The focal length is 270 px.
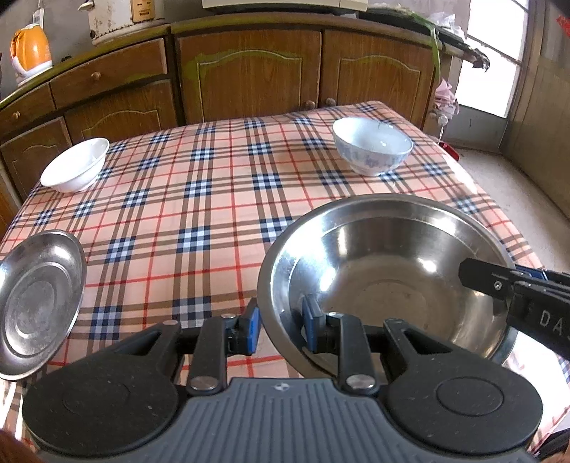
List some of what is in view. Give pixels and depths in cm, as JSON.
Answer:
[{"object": "checked tablecloth", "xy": [213, 185], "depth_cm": 36.7}]

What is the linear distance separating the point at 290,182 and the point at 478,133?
1.95 meters

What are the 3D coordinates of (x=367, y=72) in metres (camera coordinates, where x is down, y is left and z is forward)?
(-0.474, -0.231, 0.601)

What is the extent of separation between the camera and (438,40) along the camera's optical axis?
49.2 cm

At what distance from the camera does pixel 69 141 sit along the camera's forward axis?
22.63 inches

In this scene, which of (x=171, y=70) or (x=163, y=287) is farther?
(x=171, y=70)

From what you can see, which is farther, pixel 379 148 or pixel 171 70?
pixel 171 70

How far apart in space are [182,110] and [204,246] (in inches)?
21.65

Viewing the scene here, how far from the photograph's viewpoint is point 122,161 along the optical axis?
427 mm

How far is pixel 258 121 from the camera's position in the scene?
51.0cm

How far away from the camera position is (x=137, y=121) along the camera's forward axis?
24.14 inches

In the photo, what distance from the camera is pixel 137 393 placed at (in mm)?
49

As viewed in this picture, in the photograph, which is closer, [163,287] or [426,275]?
[426,275]

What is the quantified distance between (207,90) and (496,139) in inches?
84.71

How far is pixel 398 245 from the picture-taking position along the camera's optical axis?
7.49 inches

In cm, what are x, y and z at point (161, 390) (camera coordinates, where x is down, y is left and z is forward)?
(3.6, 3.0, 5.2)

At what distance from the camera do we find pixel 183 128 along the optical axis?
1.690 feet

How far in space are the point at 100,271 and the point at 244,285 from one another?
0.593ft
